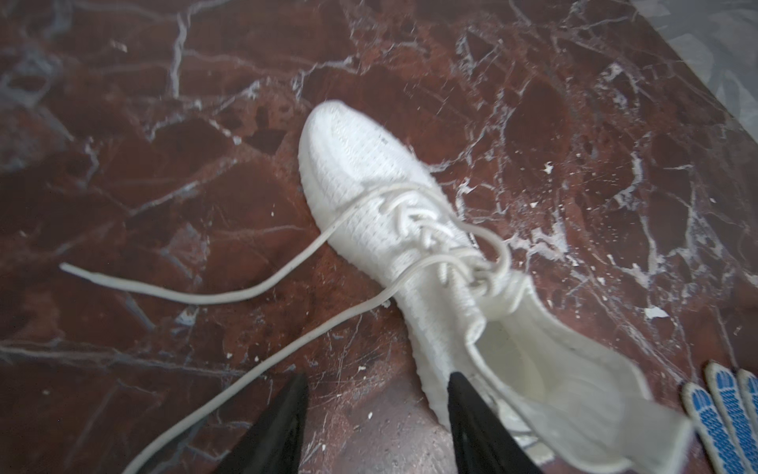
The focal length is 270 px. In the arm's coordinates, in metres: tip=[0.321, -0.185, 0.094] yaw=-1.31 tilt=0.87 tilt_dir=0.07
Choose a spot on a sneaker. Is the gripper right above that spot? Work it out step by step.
Sneaker: at (564, 390)
Where the gripper would land: (345, 373)
Offset right in the image ≈ 0.087 m
Offset up in the image ≈ -0.003 m
Image right, in the arm's axes = (cos(yaw), sin(yaw)) = (cos(-1.31), sin(-1.31)) = (0.258, -0.966)
Image up, in the arm's axes = (-sin(yaw), cos(yaw)) = (0.966, 0.258)
Move = offset right · image right + offset up · image up = 0.087 · (0.258, -0.966) + (-0.003) · (0.966, 0.258) = (0.020, -0.085) m
Target = tip + move = (0.321, -0.185) + (0.020, -0.085) = (0.341, -0.270) m
Length of the move = √(0.020² + (-0.085)²) = 0.087 m
Lined up (within 0.02 m)? 0.087 ≥ 0.02, so no
